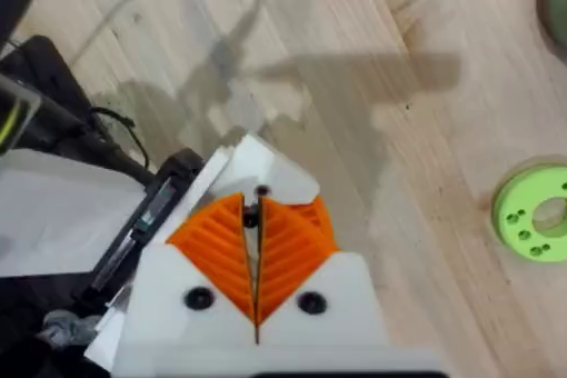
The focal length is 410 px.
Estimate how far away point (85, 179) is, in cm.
18.6
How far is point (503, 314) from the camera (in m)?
0.408
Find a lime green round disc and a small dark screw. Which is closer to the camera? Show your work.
Lime green round disc: at (554, 244), depth ≈ 36.1 cm
Small dark screw: at (198, 299), depth ≈ 14.1 cm
Comparison: 14.1 < 36.1
Closer: small dark screw
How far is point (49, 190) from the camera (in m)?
0.169
